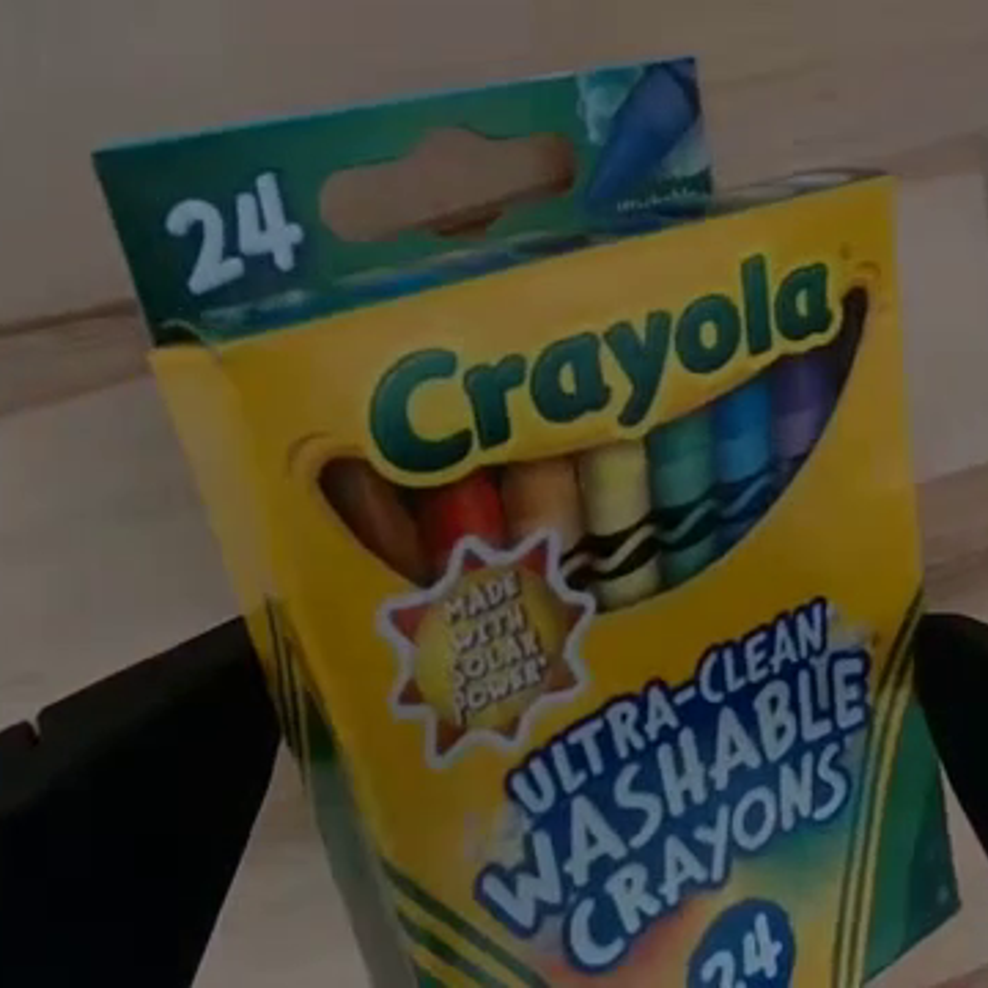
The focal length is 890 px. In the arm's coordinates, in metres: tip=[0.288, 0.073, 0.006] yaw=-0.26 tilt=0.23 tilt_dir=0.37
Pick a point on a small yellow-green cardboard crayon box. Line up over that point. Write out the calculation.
Small yellow-green cardboard crayon box: at (558, 550)
Spot straight below the gripper: (619, 659)
Offset right in the picture: about -0.013 m
Offset up in the picture: about 0.021 m
Picture right, in the arm's axes = (cos(yaw), sin(yaw)) = (cos(-0.26), sin(-0.26)) = (0.966, -0.257)
Picture up, in the arm's axes = (-sin(yaw), cos(yaw)) = (0.257, 0.966)
Move = offset right * picture right + offset up * picture up = -0.013 * (0.966, -0.257) + 0.021 * (0.257, 0.966) = (-0.007, 0.024) m
Goal = tip + move = (0.288, 0.073) + (-0.007, 0.024) = (0.281, 0.097) m
Length of the move = sqrt((-0.007)^2 + 0.024^2) = 0.025 m
Lined up already (within 0.02 m)? 0.025 >= 0.02, so no
